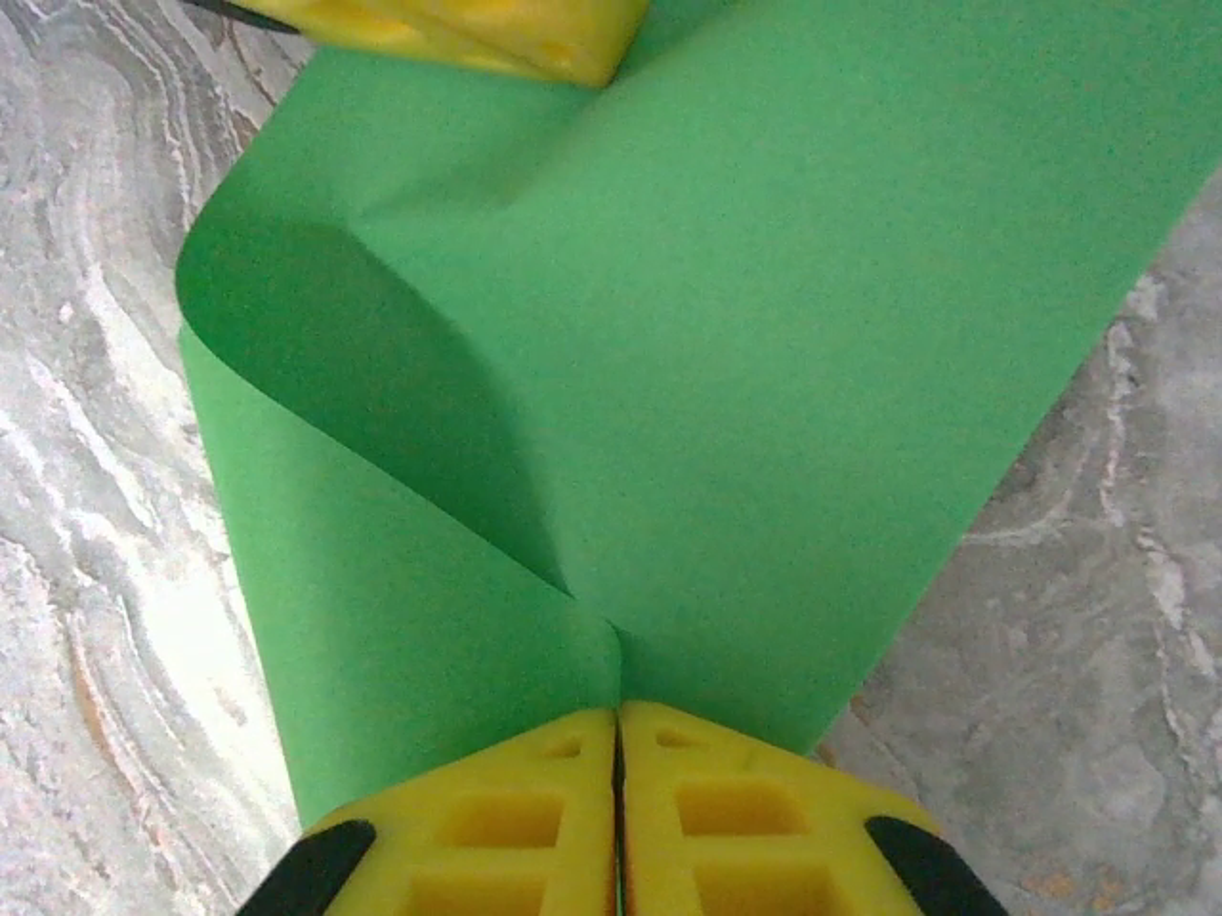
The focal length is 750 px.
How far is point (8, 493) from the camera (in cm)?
11.2
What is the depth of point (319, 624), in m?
0.092
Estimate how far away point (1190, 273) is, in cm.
8.3
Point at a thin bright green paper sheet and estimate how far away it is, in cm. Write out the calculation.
Pixel: (631, 390)
Edge pixels: (209, 451), (1109, 319)
Span in the image = √((1109 - 209)² + (451 - 319)²) = 910 px
True span ≈ 11.3 cm
Depth = focal length × true span / span in the image = 750 × 11.3 / 910 = 9.3 cm
